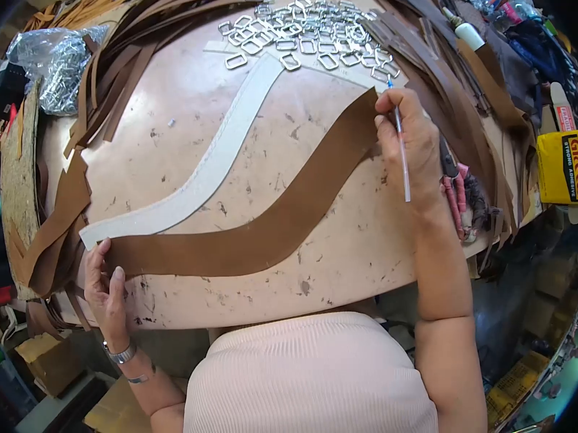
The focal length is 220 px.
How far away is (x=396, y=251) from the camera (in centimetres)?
23.6

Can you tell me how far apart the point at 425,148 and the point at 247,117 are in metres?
0.18

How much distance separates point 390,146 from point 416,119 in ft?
0.12

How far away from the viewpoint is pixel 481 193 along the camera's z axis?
221mm

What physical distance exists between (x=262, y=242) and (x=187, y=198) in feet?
0.30

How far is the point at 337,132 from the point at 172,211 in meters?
0.19

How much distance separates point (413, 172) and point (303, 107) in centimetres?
13.3

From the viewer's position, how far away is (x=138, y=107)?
20.6 cm

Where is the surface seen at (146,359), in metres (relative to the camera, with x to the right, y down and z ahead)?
(-0.196, 0.199, 0.212)

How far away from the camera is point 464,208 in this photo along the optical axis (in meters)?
0.23

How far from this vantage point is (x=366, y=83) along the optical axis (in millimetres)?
219

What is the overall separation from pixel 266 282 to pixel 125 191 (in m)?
0.20

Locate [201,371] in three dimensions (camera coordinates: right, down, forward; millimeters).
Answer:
(-100, 180, 196)

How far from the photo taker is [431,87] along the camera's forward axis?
0.697 feet

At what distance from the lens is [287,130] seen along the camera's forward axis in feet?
0.72

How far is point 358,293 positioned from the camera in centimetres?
23.5

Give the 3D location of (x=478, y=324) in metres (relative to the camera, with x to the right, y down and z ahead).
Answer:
(1.531, 0.848, 1.112)

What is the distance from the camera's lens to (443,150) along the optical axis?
0.725ft
